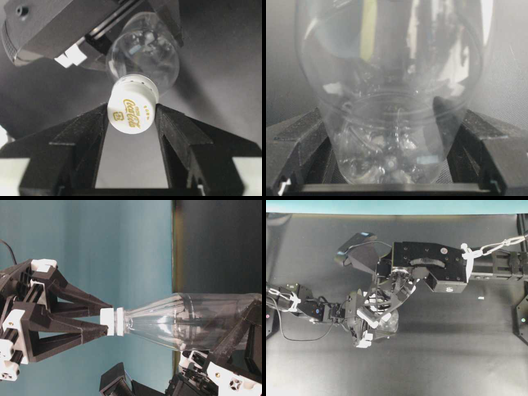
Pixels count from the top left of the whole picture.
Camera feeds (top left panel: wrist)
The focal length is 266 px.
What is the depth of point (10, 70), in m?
0.389
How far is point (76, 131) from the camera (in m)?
0.104
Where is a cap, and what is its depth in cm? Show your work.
Location: (133, 107)
Edge pixels: (126, 133), (138, 74)
Span in the image = √((138 - 126)² + (133 - 74)²) = 60 px
True span ≈ 3.9 cm
Distance from the camera = focal length · true span / span in the image = 266 · 3.9 / 60 = 17.3 cm
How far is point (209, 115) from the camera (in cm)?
36.8
